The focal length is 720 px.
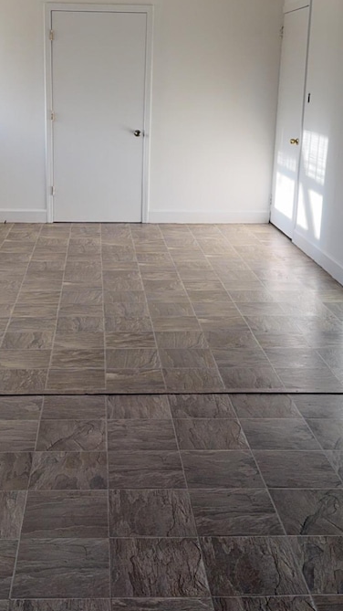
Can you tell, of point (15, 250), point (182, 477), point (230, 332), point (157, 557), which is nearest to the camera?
point (157, 557)

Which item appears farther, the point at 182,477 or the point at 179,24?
the point at 179,24

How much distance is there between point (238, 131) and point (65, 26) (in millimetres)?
1916

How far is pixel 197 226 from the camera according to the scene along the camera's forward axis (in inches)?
279

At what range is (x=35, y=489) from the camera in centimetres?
253

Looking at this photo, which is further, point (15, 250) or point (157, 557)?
point (15, 250)

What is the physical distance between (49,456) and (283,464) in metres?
0.89

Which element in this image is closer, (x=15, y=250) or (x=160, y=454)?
(x=160, y=454)

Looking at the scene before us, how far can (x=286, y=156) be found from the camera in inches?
261

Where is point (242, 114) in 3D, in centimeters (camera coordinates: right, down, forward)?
(68, -184, 690)

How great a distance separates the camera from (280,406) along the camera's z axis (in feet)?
10.7

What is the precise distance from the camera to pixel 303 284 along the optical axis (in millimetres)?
5182

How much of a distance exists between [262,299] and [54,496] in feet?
8.56

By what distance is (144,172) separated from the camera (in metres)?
6.96

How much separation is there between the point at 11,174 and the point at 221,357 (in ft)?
12.8

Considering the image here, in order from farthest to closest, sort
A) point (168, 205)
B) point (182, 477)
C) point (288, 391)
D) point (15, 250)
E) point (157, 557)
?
point (168, 205), point (15, 250), point (288, 391), point (182, 477), point (157, 557)

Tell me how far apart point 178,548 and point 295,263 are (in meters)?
3.78

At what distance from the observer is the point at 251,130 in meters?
6.97

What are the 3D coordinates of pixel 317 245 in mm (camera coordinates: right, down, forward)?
(1155, -481, 5755)

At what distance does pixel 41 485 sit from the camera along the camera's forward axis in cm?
256

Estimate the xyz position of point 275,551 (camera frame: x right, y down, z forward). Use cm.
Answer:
(32, 75, 227)

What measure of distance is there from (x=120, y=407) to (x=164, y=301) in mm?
1566

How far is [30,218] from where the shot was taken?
7.00m
